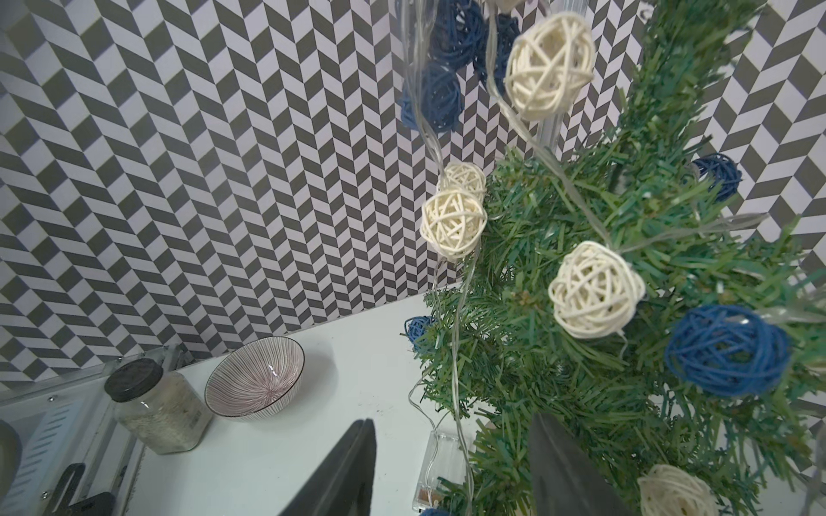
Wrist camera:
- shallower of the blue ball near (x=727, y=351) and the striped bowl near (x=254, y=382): The blue ball
